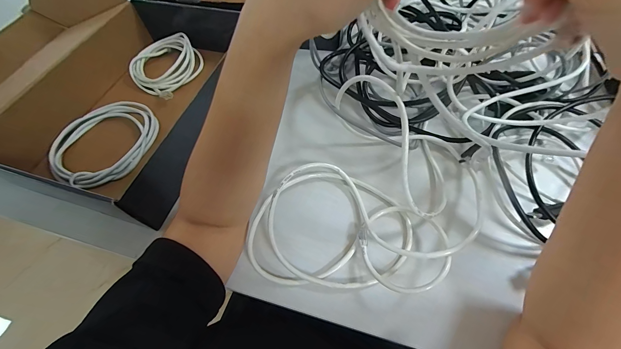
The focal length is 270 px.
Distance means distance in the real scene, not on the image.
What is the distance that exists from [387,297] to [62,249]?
1.661m

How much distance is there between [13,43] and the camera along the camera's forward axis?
517 millimetres

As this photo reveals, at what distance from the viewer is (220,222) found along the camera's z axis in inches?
10.44

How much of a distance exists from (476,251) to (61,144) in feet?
1.827

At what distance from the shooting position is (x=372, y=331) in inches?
10.50

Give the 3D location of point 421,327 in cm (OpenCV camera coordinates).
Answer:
(10.5, 14.6, 26.1)

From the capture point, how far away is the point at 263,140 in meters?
0.217

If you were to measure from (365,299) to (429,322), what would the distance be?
62mm

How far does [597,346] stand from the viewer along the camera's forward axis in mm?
165

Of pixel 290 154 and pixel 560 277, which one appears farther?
pixel 290 154

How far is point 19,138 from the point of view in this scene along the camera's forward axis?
369mm

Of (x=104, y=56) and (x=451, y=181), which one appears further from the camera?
(x=104, y=56)

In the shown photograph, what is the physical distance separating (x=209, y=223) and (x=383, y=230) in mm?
185

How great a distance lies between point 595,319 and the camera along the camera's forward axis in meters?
0.165

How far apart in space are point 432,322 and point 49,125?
56.4cm

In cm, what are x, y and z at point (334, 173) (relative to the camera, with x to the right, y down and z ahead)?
(3.0, -0.2, 34.2)

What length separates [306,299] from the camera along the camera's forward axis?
282mm

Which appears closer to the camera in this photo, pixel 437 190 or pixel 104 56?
pixel 437 190

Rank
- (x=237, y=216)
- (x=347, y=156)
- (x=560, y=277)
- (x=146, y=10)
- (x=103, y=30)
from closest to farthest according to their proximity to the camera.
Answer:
1. (x=560, y=277)
2. (x=237, y=216)
3. (x=347, y=156)
4. (x=103, y=30)
5. (x=146, y=10)

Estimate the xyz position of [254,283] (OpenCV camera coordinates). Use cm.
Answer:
(-5.8, 11.2, 28.2)

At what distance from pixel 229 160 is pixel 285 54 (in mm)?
101

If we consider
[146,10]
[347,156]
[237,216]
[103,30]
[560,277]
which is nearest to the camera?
[560,277]

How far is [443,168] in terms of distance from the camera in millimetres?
351
